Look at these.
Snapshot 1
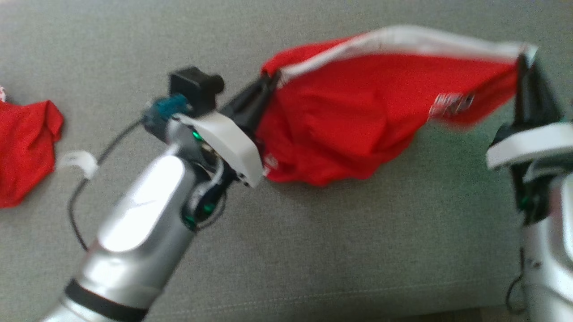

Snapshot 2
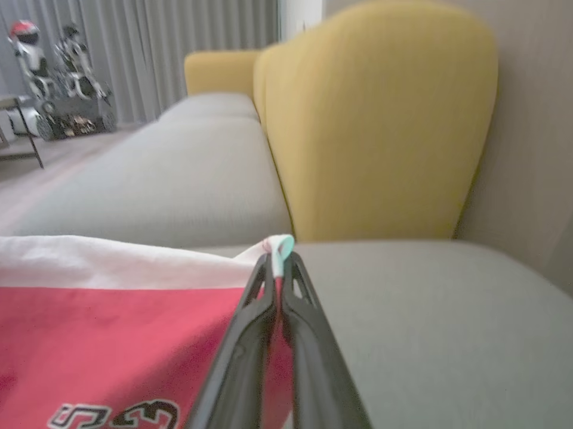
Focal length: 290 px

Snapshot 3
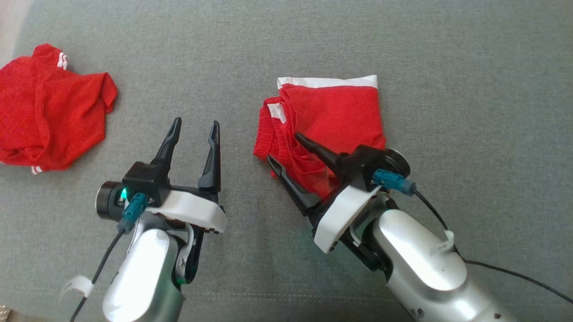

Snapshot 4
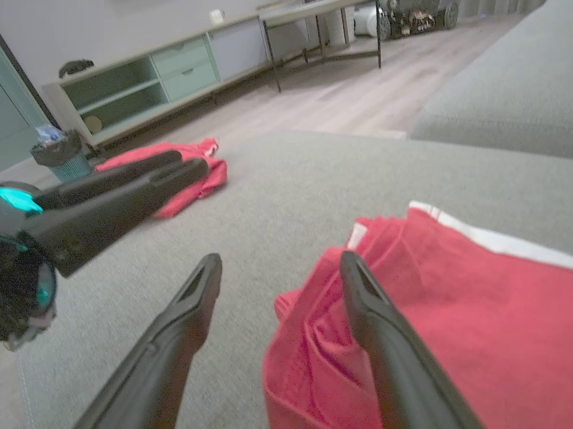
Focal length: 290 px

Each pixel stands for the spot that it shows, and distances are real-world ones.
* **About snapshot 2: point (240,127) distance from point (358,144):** 850 millimetres
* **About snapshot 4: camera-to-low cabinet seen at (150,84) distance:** 1912 millimetres
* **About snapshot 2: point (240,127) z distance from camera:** 1229 millimetres
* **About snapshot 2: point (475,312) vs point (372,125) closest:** point (475,312)
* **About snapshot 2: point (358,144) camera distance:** 474 millimetres
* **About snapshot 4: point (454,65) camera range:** 1828 millimetres
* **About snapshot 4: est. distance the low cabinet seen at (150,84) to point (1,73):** 940 millimetres
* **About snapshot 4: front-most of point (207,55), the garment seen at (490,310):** the garment seen at (490,310)
